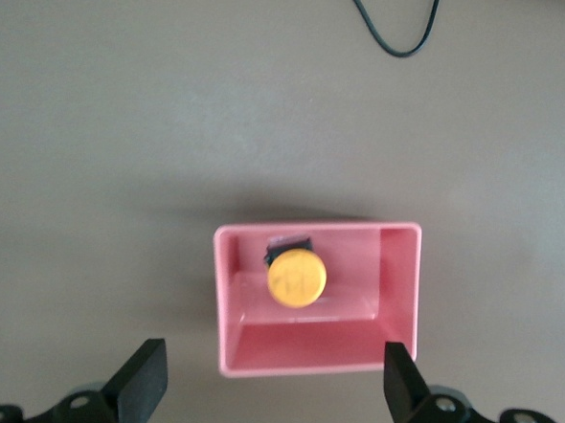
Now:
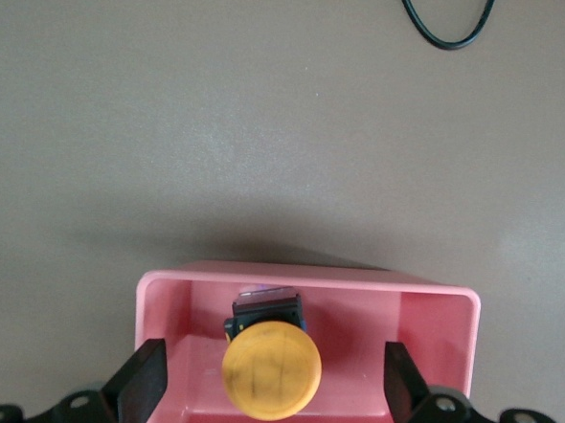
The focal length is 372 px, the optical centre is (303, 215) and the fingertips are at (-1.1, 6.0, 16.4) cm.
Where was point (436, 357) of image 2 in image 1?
[399, 271]
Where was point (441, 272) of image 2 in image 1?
[408, 216]
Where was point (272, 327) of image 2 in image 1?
[295, 252]
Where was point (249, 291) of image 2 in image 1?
[277, 238]
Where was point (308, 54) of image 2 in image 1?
[302, 70]
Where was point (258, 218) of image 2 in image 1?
[277, 190]
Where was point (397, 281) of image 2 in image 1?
[371, 222]
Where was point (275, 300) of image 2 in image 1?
[295, 242]
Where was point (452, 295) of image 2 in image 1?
[404, 228]
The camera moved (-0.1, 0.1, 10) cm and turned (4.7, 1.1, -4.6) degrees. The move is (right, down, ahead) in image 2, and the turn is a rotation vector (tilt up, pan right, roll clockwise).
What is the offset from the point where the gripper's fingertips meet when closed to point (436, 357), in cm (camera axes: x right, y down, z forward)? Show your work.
In image 1: (399, 271)
Lens distortion: small
Without the rotation = (399, 271) rotated by (-4.7, -1.1, 4.6) degrees = (387, 310)
Parallax in x = 387 - 436 = -49 px
Pixels from centre = 387 - 303 = 84 px
Depth = (focal length · move right - pixels from centre · move ahead) / parallax = (372 · (-0.1) - 84 · 10) / (-49) = (-37.2 - 840) / (-49) = -877.2 / (-49) = 17.9 cm
Right of the camera = (x - centre x) · depth / focal length = (436 - 303) · 17.9 / 372 = 6.4 cm
Down from the camera = (y - centre y) · depth / focal length = (357 - 215) · 17.9 / 372 = 6.8 cm
From the fingertips = (right, down, depth) - fingertips = (6.4, 6.8, 17.9) - (-1.1, 6.0, 16.4) = (7.5, 0.8, 1.5) cm
If I closed now, would that point be between the fingertips? no
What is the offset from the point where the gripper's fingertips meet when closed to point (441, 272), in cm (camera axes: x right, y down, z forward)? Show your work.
In image 1: (408, 216)
Lens distortion: small
Without the rotation = (408, 216) rotated by (-4.7, -1.1, 4.6) degrees = (399, 255)
Parallax in x = 399 - 441 = -42 px
Pixels from centre = 399 - 303 = 96 px
Depth = (focal length · move right - pixels from centre · move ahead) / parallax = (372 · (-0.1) - 96 · 10) / (-42) = (-37.2 - 960) / (-42) = -997.2 / (-42) = 23.7 cm
Right of the camera = (x - centre x) · depth / focal length = (441 - 303) · 23.7 / 372 = 8.8 cm
Down from the camera = (y - centre y) · depth / focal length = (272 - 215) · 23.7 / 372 = 3.6 cm
From the fingertips = (right, down, depth) - fingertips = (8.8, 3.6, 23.7) - (-1.1, 6.0, 16.4) = (9.9, -2.4, 7.3) cm
If I closed now, would that point be between the fingertips? no
